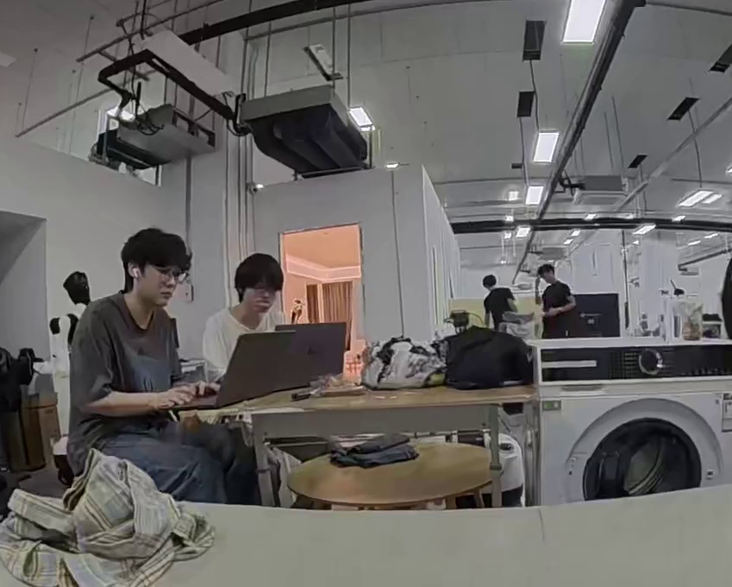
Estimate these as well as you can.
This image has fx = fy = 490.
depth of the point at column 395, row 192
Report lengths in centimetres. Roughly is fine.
Somewhere near 635cm.

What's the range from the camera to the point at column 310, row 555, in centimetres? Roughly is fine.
I'd say 66cm.

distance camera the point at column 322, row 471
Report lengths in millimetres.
Roughly 1672mm from the viewpoint.

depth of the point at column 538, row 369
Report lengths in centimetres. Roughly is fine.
Roughly 116cm from the viewpoint.

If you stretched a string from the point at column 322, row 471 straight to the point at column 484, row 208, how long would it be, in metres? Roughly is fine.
Close to 7.08m.

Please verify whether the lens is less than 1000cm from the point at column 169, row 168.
yes

